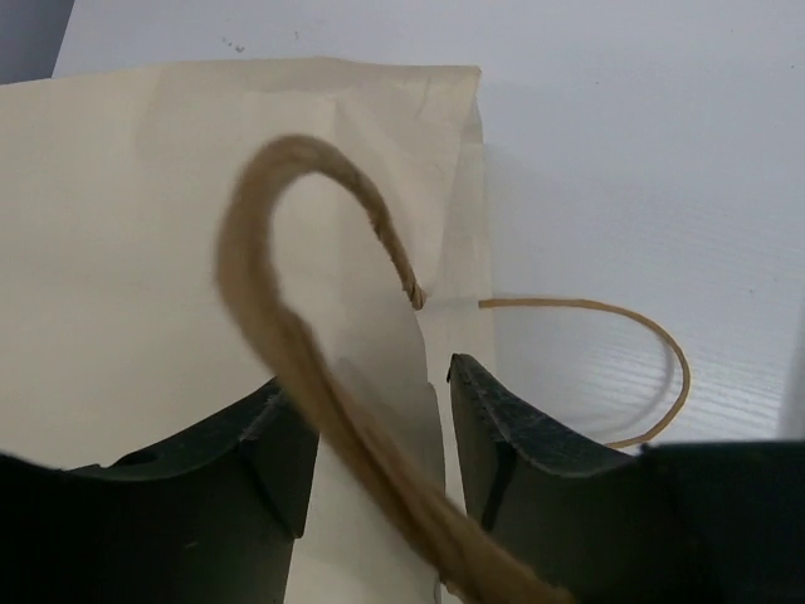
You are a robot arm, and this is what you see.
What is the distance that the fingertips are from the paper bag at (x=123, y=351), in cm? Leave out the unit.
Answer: 22.7
